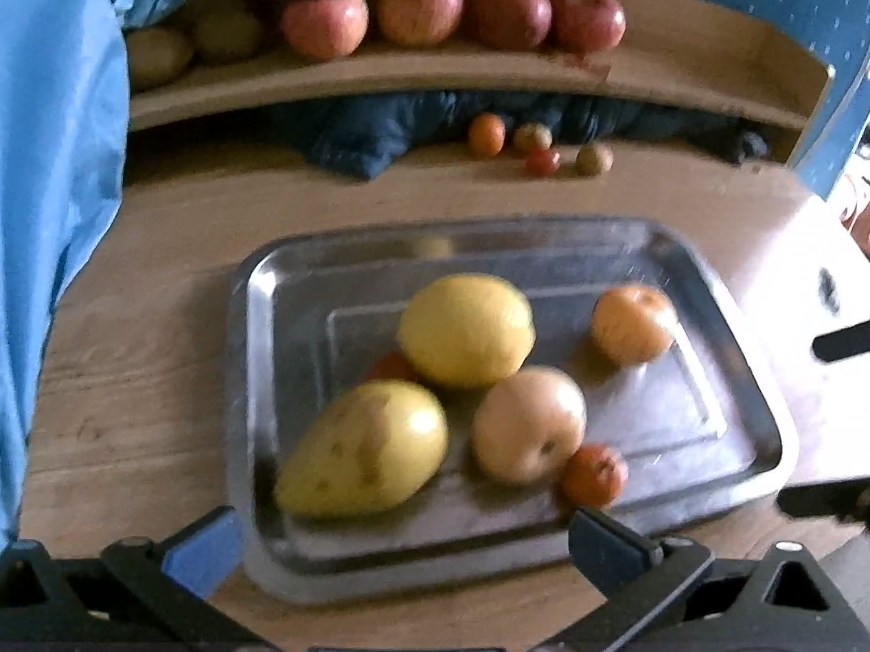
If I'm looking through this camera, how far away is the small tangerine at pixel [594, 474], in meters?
Approximately 0.213 m.

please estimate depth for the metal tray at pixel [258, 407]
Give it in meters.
Approximately 0.237 m.

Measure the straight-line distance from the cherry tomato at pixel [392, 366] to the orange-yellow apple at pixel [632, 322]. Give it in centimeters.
Approximately 12.4 cm.

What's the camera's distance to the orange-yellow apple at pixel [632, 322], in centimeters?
Approximately 24.1 cm.

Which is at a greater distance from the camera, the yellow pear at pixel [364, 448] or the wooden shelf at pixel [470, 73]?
The wooden shelf.

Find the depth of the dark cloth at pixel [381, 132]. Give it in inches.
Approximately 13.2 in.

